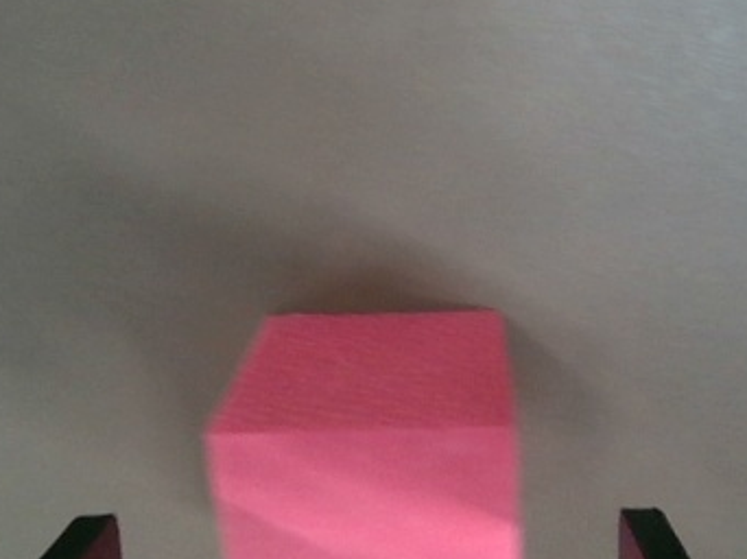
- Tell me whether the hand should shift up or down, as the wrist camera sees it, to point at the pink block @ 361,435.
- Up.
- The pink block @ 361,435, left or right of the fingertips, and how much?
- Left by 0.2 cm.
